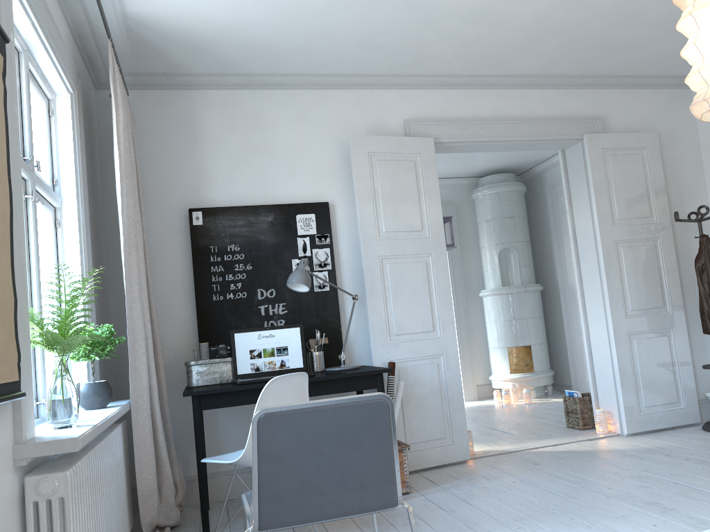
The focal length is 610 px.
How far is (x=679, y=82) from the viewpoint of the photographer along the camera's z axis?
201 inches

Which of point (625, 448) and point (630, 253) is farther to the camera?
point (630, 253)

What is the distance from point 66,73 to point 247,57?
1278 millimetres

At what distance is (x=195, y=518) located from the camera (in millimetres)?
3594

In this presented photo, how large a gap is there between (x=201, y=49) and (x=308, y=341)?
1.99 m

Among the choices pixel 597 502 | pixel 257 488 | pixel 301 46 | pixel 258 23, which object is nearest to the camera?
pixel 257 488

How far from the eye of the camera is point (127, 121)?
11.3ft

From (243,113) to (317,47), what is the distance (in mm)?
716

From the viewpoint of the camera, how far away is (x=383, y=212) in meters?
4.29

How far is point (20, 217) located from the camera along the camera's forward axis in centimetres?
202

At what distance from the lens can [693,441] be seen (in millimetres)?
4259

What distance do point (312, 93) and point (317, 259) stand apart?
122 centimetres

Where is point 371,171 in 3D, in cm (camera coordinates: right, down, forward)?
(12, -74, 429)

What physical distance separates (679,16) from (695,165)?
1.53 metres

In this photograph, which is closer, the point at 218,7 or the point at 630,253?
the point at 218,7

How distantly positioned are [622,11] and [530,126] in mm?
1076

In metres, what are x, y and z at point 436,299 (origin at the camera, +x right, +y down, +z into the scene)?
(0.58, 0.16, 4.36)

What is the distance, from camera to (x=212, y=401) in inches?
131

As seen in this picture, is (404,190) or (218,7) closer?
(218,7)

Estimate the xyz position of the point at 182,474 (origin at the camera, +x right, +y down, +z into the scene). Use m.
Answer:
(-1.05, 1.19, 3.72)

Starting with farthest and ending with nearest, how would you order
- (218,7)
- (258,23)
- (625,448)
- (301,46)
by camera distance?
(625,448)
(301,46)
(258,23)
(218,7)

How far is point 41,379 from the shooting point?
8.19ft

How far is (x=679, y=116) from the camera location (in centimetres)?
516
